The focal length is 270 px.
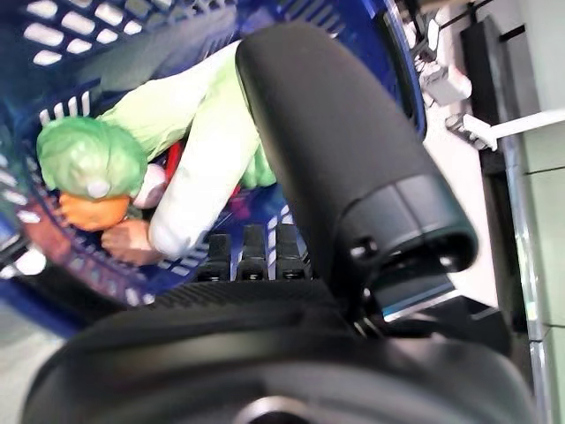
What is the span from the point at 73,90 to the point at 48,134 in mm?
51

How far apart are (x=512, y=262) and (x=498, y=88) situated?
0.935 metres

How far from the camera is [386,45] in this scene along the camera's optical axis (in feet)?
1.192

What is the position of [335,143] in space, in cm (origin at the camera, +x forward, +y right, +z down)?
(6.3, 1.3, -1.5)

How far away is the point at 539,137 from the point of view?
4.730 ft

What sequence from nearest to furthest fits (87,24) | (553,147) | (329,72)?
(329,72) < (87,24) < (553,147)

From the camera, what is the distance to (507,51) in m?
1.615

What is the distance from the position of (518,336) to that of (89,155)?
1.876 metres

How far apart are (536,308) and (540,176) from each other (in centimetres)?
70.6

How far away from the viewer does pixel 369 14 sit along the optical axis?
35.6cm

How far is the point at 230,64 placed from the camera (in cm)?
35.9

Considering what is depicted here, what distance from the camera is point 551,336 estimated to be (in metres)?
1.304

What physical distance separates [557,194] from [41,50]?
1.975 meters

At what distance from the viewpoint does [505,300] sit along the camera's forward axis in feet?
4.444

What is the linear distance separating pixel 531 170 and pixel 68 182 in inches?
79.57

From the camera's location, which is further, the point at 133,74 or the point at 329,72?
the point at 133,74

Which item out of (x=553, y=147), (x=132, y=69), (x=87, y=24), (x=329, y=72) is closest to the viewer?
(x=329, y=72)

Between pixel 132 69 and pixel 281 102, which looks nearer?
pixel 281 102

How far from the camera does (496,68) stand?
1.464 metres

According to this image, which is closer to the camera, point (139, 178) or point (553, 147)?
point (139, 178)

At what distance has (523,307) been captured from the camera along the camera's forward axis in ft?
4.399

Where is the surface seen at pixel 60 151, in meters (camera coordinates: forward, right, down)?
(0.257, -0.210, -0.053)

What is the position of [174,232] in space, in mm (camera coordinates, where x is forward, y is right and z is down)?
(347, -135, 34)
